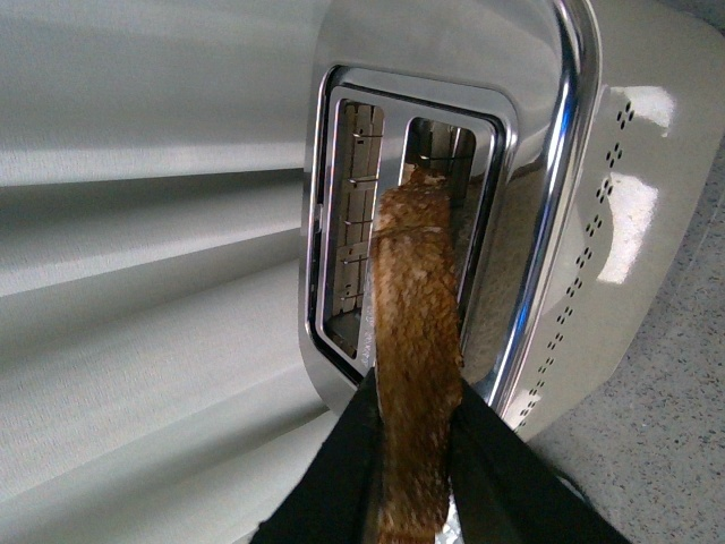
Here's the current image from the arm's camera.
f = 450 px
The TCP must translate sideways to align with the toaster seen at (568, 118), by 5.5 cm right.
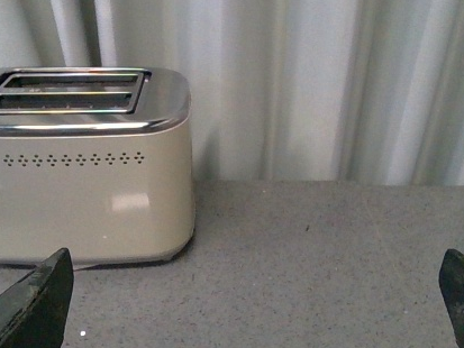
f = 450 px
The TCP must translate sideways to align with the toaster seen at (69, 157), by 13.8 cm left.
